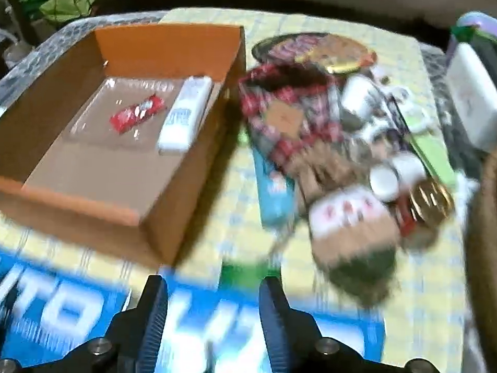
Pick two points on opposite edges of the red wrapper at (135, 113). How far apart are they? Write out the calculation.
Real size: about 7.7 cm
Edges: (112, 127), (162, 99)
Apparent size = sqrt((162 - 112)^2 + (127 - 99)^2) = 57 px
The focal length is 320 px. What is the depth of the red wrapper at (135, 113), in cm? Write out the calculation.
Depth = focal length * real size / apparent size = 320 * 7.7 / 57 = 43.2 cm
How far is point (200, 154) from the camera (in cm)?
28.3
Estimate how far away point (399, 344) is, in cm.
22.2
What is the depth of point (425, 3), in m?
0.739
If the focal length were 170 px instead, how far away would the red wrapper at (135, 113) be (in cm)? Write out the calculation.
Depth = focal length * real size / apparent size = 170 * 7.7 / 57 = 23.0 cm
